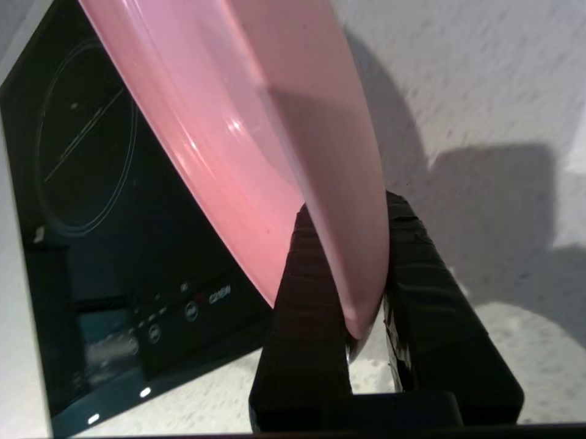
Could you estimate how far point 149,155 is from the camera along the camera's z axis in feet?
1.06

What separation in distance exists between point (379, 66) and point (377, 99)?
0.02m

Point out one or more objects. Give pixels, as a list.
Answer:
- pale speckled worktop (538, 91)
- black induction hob (99, 244)
- wide flat pink plastic plate (245, 140)

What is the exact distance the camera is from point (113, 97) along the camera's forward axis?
366 millimetres

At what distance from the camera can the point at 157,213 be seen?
315 millimetres

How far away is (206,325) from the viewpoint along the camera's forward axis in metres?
0.27

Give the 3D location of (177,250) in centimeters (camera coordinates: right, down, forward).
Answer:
(-8.4, 2.3, 29.7)

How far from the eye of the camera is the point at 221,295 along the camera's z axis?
0.27 m

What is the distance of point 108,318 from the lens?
1.166 feet

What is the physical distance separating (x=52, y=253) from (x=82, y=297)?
0.266 feet

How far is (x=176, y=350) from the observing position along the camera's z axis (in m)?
0.29

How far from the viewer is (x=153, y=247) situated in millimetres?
317

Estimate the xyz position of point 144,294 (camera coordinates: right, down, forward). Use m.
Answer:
(-0.116, 0.059, 0.321)
